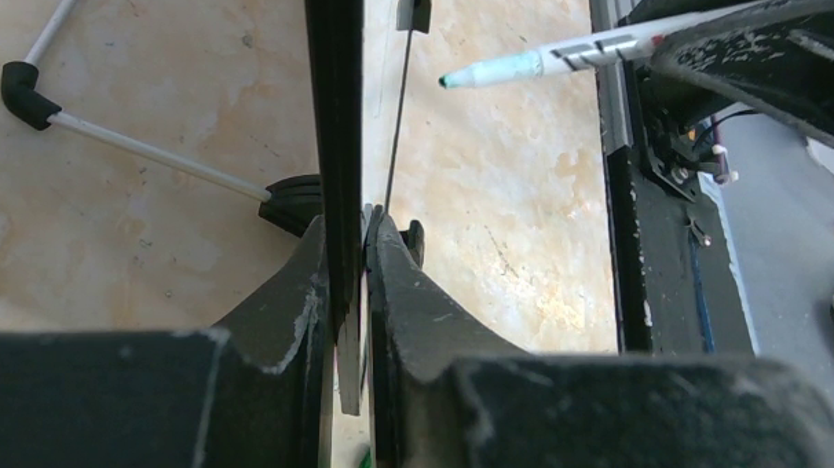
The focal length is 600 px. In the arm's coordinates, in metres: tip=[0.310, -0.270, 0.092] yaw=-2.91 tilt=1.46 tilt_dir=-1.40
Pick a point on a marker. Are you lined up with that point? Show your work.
Marker: at (625, 43)
Where the gripper would land if it went straight down: (230, 320)
Gap right in the image ≈ 0.067 m
Gap up in the image ≈ 0.058 m
Image right, in the arm's axes = (cos(yaw), sin(yaw)) = (cos(-2.91), sin(-2.91)) = (-0.973, -0.230)
Image up, in the arm's axes = (-sin(yaw), cos(yaw)) = (0.230, -0.973)
Move = gap right · image right + gap up · image up = 0.067 · (-0.973, -0.230) + 0.058 · (0.230, -0.973) = (-0.052, -0.072) m
New position = tip + move = (0.310, -0.270) + (-0.052, -0.072) = (0.258, -0.342) m
Length of the move = √((-0.052)² + (-0.072)²) = 0.089 m
Lined up (within 0.02 m)? 0.089 ≥ 0.02, so no
